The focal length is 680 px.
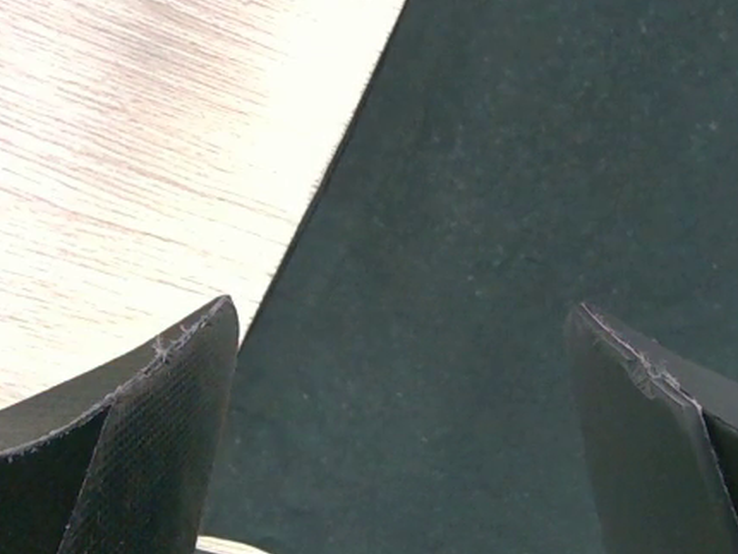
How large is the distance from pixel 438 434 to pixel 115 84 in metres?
0.217

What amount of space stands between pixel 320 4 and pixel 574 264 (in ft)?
0.557

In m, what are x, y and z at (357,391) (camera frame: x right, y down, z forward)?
(-0.005, 0.054, 0.324)

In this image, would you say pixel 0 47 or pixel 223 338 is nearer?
pixel 223 338

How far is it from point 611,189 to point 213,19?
199 mm

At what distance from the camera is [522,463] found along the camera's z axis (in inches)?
13.34

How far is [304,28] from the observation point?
29.2 centimetres

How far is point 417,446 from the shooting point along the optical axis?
1.088ft

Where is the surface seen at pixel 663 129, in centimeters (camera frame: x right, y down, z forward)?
(14.4, -7.2, 31.5)

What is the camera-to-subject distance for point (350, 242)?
0.311 m

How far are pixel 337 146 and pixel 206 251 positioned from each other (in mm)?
74

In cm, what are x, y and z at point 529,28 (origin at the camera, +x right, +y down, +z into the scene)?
(7.4, -11.6, 30.1)

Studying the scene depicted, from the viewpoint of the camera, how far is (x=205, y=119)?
29.6 centimetres

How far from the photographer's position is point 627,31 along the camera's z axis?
1.002 feet

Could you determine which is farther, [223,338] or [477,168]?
[477,168]

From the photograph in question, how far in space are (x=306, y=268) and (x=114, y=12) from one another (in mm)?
136

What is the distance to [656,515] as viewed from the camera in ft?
0.318

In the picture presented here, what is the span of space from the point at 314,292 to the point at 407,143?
8.0 centimetres

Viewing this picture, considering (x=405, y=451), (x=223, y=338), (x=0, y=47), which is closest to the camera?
(x=223, y=338)

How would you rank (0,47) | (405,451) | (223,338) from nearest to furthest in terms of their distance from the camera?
(223,338) → (0,47) → (405,451)

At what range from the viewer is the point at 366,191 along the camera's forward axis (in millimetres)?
307

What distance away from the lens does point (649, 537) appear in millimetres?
100
